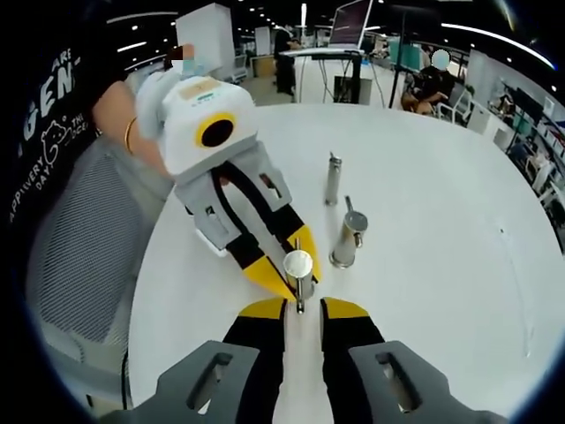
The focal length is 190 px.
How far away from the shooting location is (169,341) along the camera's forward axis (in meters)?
0.127

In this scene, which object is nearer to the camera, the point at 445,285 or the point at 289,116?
the point at 445,285

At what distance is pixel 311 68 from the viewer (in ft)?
4.509

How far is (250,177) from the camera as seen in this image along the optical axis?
0.146 m

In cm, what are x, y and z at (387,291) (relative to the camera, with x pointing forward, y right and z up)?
(15.6, 9.3, -7.5)

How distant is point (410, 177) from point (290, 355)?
0.969 feet

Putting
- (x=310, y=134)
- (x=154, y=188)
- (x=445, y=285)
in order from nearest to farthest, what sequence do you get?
(x=445, y=285) < (x=154, y=188) < (x=310, y=134)

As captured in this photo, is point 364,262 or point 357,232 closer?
point 357,232

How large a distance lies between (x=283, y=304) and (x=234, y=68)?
426.7 cm

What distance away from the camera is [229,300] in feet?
0.526

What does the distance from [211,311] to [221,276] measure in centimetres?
3.9

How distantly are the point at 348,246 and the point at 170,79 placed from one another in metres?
0.180

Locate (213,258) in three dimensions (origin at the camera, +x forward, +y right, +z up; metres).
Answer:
(0.189, -0.088, -0.047)

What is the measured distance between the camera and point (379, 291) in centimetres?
15.8

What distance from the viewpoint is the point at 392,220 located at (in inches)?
8.20

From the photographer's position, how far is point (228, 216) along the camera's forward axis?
0.437 feet

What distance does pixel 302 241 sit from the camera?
0.146 m
